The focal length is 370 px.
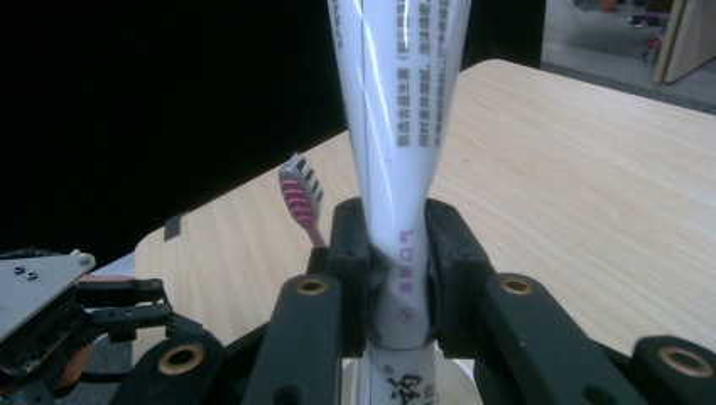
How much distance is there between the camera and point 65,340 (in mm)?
235

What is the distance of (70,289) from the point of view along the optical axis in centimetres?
25.2

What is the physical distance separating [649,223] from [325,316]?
33.8 cm

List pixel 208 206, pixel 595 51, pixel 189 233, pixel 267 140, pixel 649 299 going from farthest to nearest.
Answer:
1. pixel 595 51
2. pixel 267 140
3. pixel 208 206
4. pixel 189 233
5. pixel 649 299

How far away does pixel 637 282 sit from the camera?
26.4 centimetres

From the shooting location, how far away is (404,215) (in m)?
0.081

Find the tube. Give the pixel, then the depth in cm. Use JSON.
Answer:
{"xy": [397, 127], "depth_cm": 7.6}

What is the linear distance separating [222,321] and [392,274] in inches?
12.14

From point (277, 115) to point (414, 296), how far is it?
749mm

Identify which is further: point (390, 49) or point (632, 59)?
point (632, 59)

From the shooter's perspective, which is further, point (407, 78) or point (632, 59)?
point (632, 59)

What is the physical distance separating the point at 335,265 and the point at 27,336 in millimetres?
257

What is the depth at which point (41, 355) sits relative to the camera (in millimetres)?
223

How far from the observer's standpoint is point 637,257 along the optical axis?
10.94 inches

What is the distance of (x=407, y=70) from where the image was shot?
0.074m

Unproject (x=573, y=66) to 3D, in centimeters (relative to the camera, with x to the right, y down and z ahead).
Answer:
(108.2, -68.0, 182.6)

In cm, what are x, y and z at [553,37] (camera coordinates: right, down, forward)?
(113.4, -95.3, 211.2)

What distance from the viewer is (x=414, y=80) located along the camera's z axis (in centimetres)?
7.4
